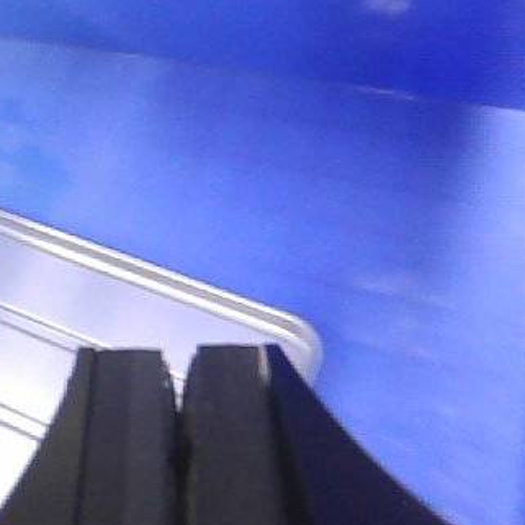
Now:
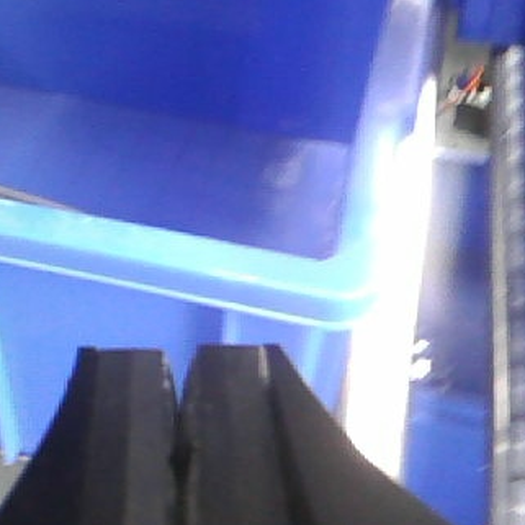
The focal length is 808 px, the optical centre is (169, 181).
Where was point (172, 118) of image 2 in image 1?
[298, 97]
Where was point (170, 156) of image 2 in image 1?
[301, 164]
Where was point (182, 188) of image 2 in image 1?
[322, 222]
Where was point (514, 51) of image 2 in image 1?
out of view
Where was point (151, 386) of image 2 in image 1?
on the gripper
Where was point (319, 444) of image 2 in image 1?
on the gripper
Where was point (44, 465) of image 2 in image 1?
on the gripper
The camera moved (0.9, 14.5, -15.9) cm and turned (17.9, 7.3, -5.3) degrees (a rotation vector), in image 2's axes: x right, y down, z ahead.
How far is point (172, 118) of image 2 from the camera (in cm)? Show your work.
In image 1: (298, 97)
Lens distortion: small
With the camera's turn undone = (298, 97) rotated by (-17.9, -7.3, 5.3) degrees = (190, 359)
Shift in y = 359 - 118 = 241 px
Pixels from centre = 359 - 181 = 178 px
Depth = (focal length * move down - pixels from centre * move ahead) / shift = (808 * 14.5 - 178 * (-15.9)) / 241 = (11716 - (-2830.2)) / 241 = 14546.2 / 241 = 60.4 cm
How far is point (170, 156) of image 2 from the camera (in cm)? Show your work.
In image 1: (301, 164)
Lens distortion: small
With the camera's turn undone = (301, 164) rotated by (-17.9, -7.3, 5.3) degrees = (189, 430)
Shift in y = 430 - 156 = 274 px
Pixels from centre = 430 - 181 = 249 px
Depth = (focal length * move down - pixels from centre * move ahead) / shift = (808 * 14.5 - 249 * (-15.9)) / 274 = (11716 - (-3959.1)) / 274 = 15675.1 / 274 = 57.2 cm
